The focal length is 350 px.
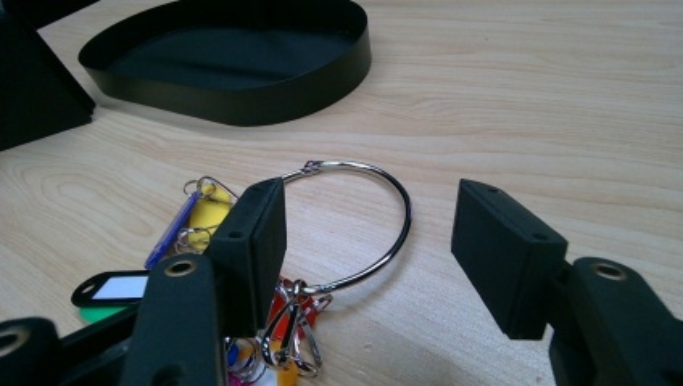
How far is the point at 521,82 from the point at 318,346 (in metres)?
0.208

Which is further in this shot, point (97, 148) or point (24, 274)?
point (97, 148)

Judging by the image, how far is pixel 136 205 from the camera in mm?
210

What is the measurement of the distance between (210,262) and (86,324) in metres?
0.137

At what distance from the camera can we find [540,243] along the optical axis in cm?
6.9

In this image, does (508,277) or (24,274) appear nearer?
(508,277)

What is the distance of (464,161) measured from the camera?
7.47 inches

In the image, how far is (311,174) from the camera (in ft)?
0.664

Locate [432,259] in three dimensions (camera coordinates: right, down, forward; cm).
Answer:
(4.0, 2.9, 15.3)

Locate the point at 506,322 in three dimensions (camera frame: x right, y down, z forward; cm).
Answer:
(3.6, 2.9, 7.7)

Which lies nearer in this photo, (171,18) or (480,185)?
(480,185)

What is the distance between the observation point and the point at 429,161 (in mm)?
194

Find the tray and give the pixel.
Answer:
(242, 73)

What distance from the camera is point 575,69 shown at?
23.1 cm

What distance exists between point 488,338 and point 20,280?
23.2 cm

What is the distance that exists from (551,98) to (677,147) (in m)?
0.066

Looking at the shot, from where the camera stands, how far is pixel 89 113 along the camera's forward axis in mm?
292

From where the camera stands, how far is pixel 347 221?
17.5 cm

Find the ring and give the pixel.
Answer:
(363,164)
